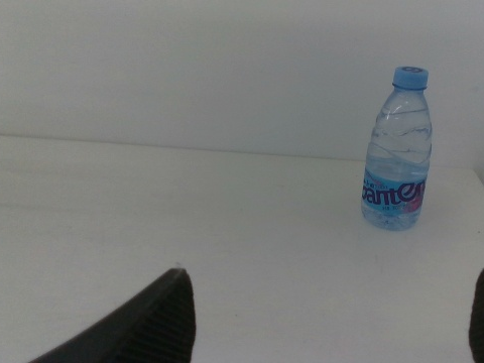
forward gripper travel left to the bottle at (x=397, y=157): 12.9 in
the bottle at (x=397, y=157) side relative to gripper (left/right): Right
